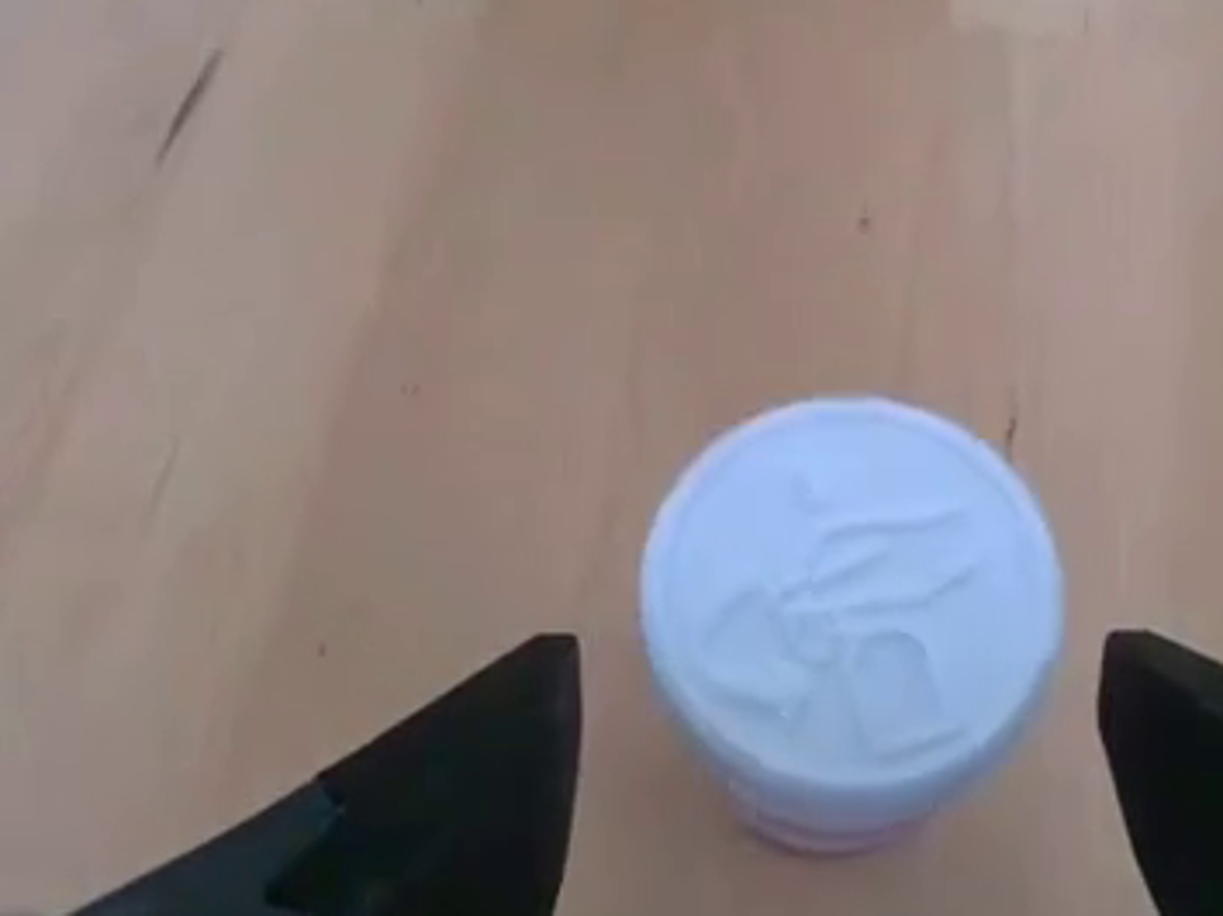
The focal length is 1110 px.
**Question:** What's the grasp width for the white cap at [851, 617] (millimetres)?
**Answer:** 38 millimetres

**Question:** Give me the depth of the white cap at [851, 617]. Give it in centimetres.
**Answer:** 9.6 centimetres

